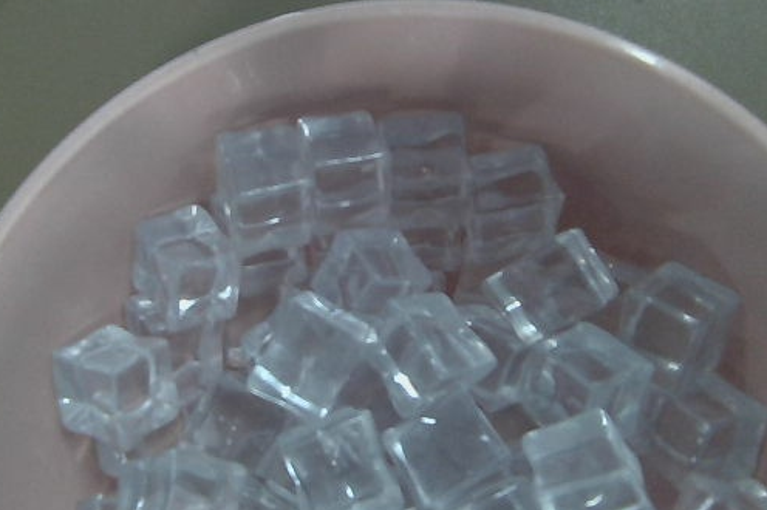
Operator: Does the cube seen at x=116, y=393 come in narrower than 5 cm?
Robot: yes
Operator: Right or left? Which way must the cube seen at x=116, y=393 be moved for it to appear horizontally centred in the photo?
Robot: right
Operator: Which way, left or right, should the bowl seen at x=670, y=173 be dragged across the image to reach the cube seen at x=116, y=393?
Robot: left
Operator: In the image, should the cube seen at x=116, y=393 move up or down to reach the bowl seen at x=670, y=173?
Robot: up
